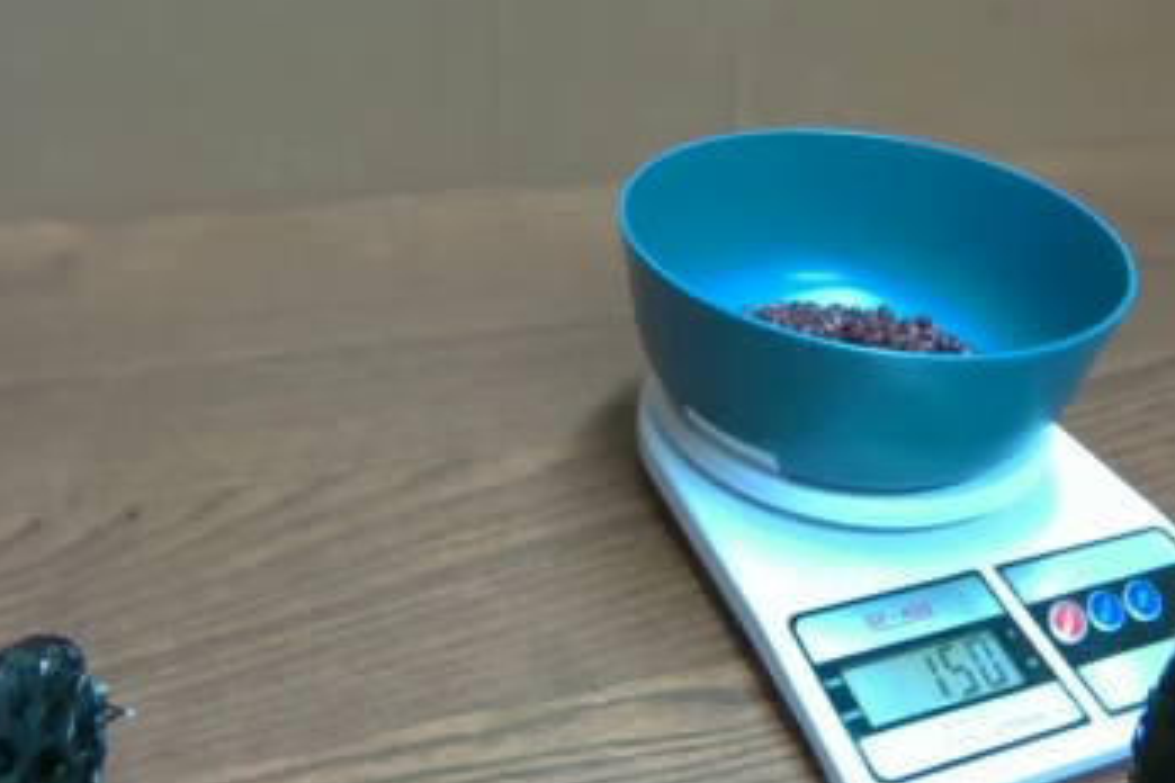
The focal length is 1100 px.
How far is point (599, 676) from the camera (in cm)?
32.2
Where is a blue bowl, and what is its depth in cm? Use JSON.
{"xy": [818, 214], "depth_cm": 44.0}
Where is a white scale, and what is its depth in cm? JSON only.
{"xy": [960, 612], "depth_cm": 32.4}
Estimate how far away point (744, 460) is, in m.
0.342
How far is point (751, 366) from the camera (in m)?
0.312
